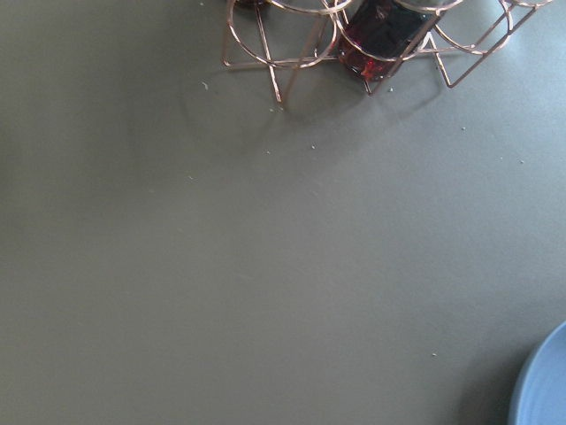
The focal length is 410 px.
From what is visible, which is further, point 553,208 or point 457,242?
point 553,208

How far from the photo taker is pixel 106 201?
1.028 feet

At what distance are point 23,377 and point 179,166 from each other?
182mm

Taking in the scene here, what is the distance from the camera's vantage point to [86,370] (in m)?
0.28

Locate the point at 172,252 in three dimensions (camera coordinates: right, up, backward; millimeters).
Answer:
(-85, -29, -314)

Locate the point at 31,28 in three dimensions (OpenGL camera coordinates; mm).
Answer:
(-209, 154, -338)

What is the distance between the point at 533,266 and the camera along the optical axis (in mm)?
382

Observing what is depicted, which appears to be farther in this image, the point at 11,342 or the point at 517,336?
the point at 517,336

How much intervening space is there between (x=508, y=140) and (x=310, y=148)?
20.9cm

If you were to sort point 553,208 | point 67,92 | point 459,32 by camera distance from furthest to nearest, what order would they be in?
1. point 459,32
2. point 553,208
3. point 67,92

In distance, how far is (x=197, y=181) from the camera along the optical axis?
0.33 m

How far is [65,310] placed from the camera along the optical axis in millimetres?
287

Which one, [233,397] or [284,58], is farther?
[284,58]

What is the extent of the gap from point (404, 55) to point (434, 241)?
160mm

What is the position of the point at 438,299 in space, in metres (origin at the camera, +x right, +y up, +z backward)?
(0.132, -0.072, -0.352)

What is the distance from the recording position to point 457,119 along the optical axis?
408 millimetres

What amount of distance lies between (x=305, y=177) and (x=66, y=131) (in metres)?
0.19

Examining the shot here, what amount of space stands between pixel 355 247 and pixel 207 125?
0.532 ft

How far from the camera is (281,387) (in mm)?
304

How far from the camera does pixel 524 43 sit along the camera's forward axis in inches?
18.02

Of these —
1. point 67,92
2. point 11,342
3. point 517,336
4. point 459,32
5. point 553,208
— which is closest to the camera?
point 11,342

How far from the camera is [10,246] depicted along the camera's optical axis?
29.0 cm

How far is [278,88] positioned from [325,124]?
0.176 feet
